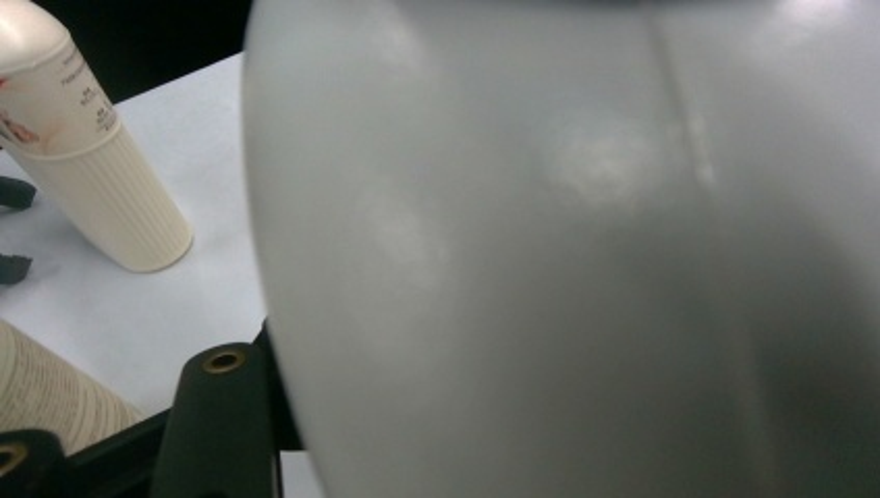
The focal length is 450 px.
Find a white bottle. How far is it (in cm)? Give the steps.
Position in the image: (65, 137)
Edges: (26, 169), (114, 114)
Apparent size = √((114 - 26)² + (169 - 114)²) = 104 px
True size ≈ 5.8 cm
Depth = focal length × true size / apparent size = 450 × 5.8 / 104 = 25.1 cm
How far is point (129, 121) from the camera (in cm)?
45.4
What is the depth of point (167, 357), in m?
0.301
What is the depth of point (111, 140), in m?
0.267
